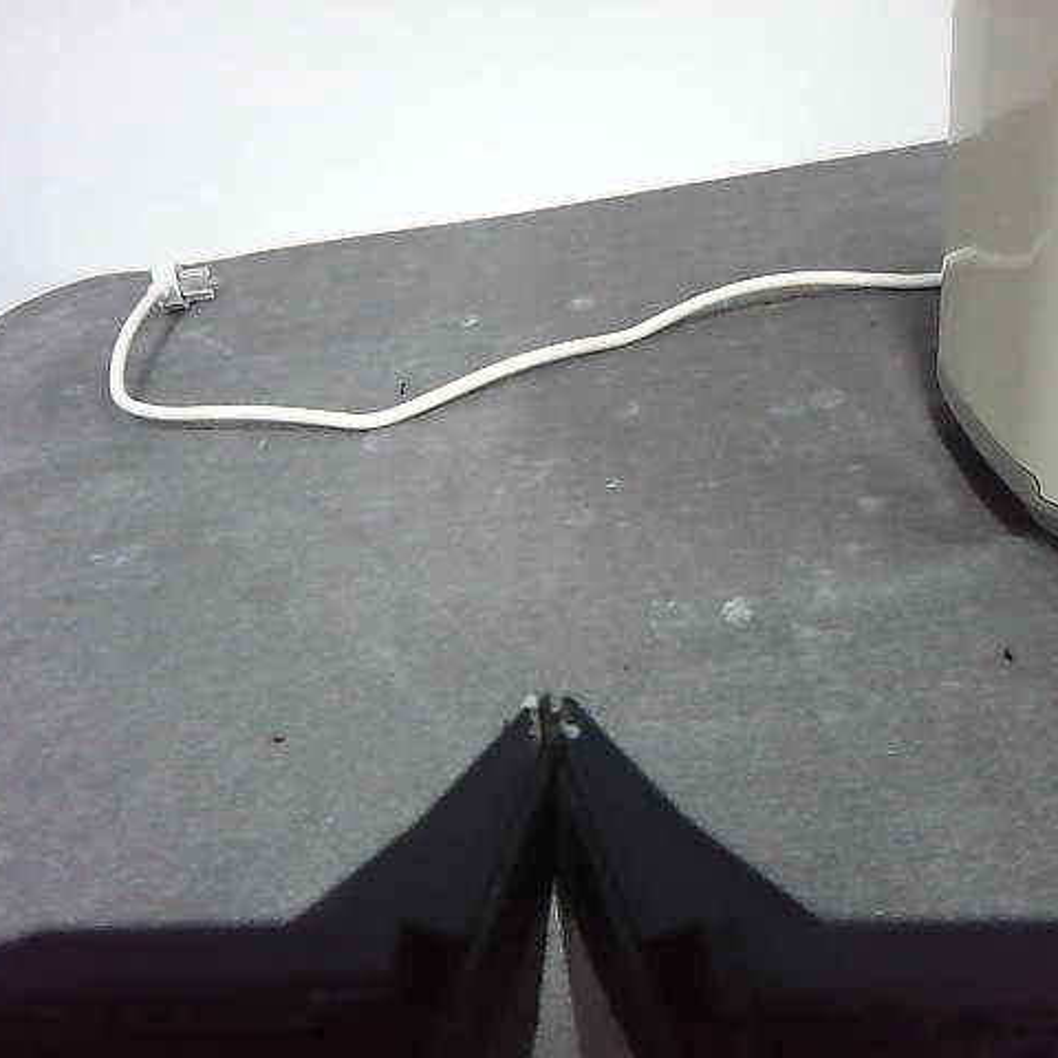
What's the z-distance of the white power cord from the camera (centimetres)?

67cm

